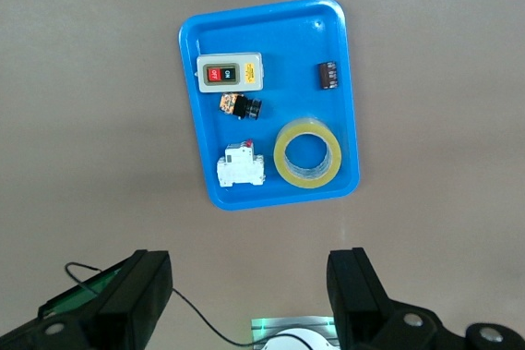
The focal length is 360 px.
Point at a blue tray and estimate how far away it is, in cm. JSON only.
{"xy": [299, 34], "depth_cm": 58.8}
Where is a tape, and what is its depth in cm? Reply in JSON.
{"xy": [303, 177], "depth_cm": 60.4}
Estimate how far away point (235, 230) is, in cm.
67.4
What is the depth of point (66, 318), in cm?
12.5
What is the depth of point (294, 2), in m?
0.56
